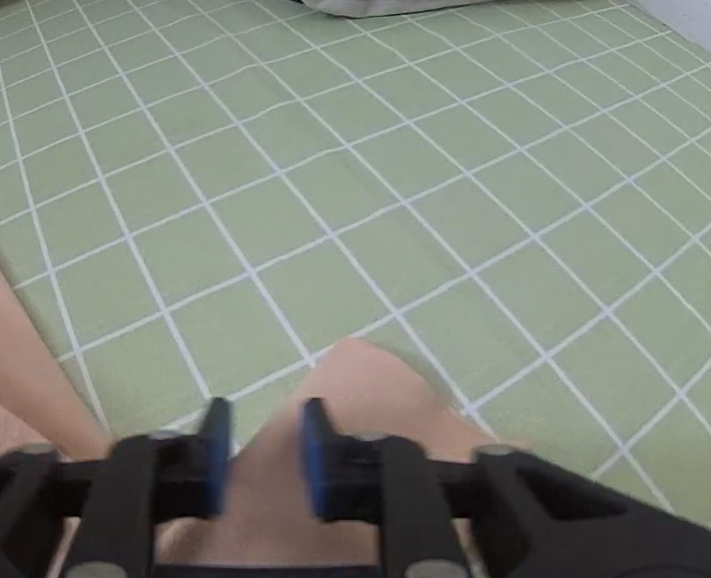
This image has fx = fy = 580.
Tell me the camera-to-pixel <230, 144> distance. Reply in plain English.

About 27.9 centimetres from the camera.

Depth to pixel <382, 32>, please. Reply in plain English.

The depth is 35.5 centimetres.

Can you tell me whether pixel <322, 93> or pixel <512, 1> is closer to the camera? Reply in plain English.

Pixel <322, 93> is nearer.

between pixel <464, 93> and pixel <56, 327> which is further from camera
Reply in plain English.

That's pixel <464, 93>.

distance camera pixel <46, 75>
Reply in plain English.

It's about 32.7 centimetres away.

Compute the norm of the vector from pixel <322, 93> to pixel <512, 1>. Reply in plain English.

approx 20.1 centimetres

